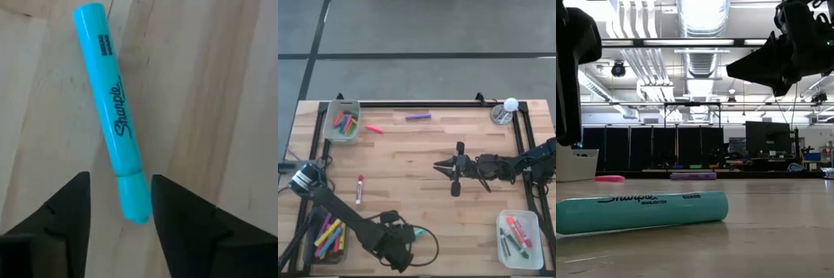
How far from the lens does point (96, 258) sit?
0.497 ft

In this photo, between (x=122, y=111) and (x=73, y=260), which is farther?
(x=122, y=111)

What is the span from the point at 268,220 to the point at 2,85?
174 millimetres

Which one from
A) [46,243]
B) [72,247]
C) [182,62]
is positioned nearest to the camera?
[46,243]

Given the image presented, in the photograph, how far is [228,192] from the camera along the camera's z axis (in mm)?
160

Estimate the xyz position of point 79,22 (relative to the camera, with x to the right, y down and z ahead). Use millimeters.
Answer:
(-31, -61, 134)

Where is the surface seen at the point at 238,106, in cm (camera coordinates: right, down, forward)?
(5.6, -1.9, 16.0)

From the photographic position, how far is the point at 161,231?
0.309 feet

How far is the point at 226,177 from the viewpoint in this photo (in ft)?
0.523

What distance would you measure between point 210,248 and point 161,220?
0.031 m

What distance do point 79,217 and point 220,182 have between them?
0.106 metres

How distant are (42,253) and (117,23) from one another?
138mm

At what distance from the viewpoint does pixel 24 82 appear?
0.144 m

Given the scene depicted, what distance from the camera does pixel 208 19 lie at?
157 millimetres

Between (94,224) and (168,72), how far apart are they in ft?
0.322

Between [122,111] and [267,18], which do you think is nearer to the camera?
[122,111]

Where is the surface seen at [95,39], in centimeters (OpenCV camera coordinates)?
(-2.2, -5.1, 13.2)

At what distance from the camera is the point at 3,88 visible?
143 millimetres

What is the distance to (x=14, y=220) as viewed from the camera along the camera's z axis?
145 mm

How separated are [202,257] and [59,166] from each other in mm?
102

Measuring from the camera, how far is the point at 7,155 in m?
0.144

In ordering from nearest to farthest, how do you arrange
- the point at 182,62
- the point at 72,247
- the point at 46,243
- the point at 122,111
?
the point at 46,243 < the point at 72,247 < the point at 122,111 < the point at 182,62
